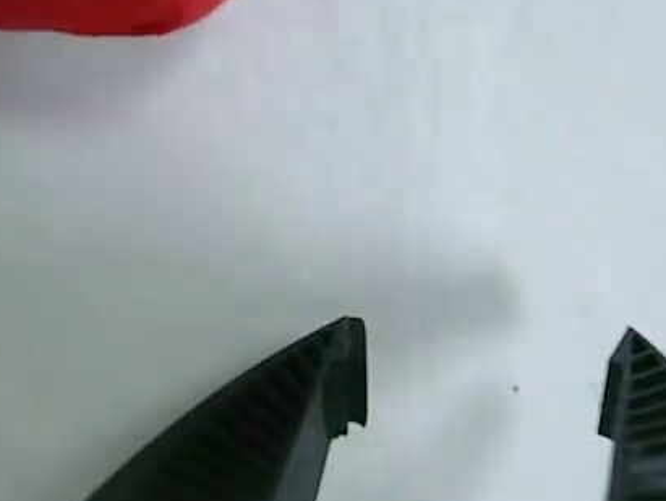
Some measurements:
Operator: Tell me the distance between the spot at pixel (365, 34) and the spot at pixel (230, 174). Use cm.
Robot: Roughly 3.6 centimetres in a straight line.
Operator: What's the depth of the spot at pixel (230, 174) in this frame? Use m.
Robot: Its depth is about 0.133 metres.
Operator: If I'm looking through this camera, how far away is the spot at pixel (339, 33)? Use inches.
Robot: That's 5.3 inches.
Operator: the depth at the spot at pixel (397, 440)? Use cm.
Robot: Its depth is about 13.8 centimetres.
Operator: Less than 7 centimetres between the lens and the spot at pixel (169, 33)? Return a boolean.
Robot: False
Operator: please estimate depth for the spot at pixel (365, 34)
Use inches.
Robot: It's 5.4 inches away.
